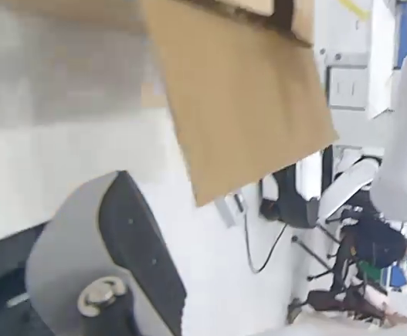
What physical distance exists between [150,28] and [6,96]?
0.177 metres

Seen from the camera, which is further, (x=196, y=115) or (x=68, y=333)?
(x=196, y=115)

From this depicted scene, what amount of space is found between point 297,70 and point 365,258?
315.5 centimetres

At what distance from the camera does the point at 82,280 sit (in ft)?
0.298

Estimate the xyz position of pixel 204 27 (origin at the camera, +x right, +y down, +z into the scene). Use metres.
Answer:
(0.001, -0.092, 0.254)

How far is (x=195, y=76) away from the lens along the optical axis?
23.8cm

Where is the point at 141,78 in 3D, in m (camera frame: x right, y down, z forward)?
(-0.067, -0.102, 0.461)

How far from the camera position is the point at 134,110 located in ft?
1.509

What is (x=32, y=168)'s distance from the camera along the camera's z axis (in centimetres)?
36.4

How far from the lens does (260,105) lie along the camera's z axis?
297 mm

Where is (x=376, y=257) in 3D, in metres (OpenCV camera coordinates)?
(1.523, 0.821, 3.077)

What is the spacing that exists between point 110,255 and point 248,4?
26.8 centimetres

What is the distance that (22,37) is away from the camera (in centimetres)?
34.2

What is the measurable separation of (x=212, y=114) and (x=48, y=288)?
17.0 centimetres

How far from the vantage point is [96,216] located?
0.324 feet

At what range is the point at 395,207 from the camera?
0.552m

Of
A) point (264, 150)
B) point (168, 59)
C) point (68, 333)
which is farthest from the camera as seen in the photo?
point (264, 150)

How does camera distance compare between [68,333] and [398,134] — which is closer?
[68,333]

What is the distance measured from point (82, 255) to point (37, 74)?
0.301m

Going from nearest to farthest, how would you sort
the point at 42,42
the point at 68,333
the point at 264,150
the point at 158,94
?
1. the point at 68,333
2. the point at 264,150
3. the point at 42,42
4. the point at 158,94

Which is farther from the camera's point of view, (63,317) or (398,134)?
(398,134)

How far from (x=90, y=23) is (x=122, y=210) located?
31.9cm

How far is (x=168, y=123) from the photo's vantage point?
0.518m
